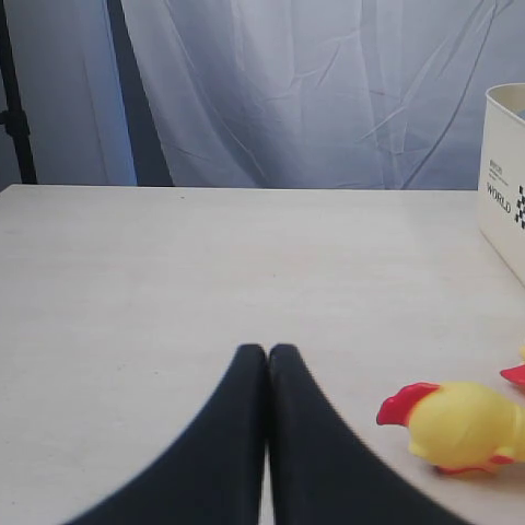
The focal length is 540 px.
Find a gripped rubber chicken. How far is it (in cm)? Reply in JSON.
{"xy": [465, 427], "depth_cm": 29.4}
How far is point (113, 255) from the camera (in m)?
0.565
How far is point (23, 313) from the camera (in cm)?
47.8
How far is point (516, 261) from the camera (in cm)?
47.3
